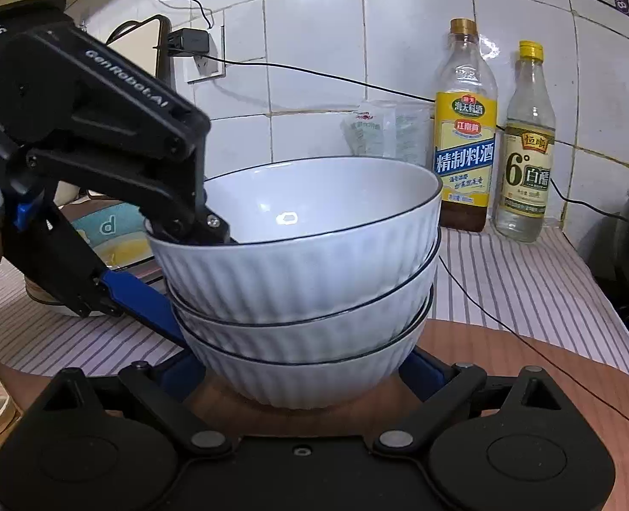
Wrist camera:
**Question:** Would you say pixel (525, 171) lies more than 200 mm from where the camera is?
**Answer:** Yep

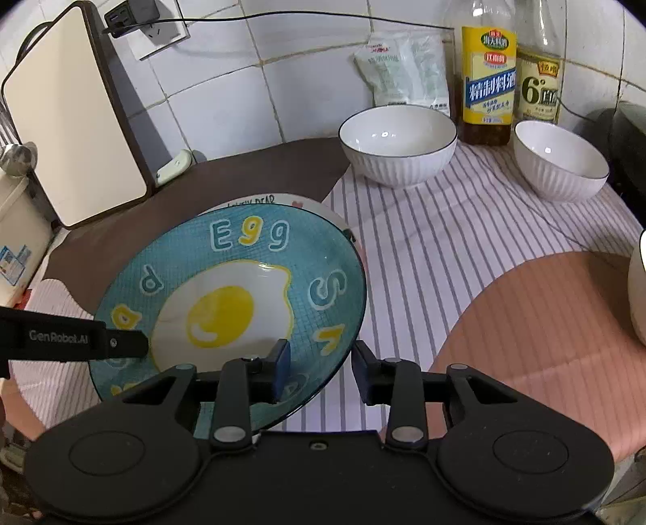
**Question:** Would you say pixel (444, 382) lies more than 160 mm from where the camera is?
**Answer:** Nope

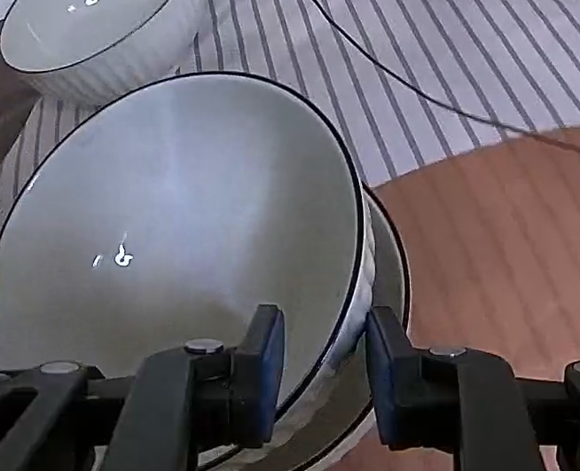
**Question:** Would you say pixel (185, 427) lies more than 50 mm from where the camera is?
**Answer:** Yep

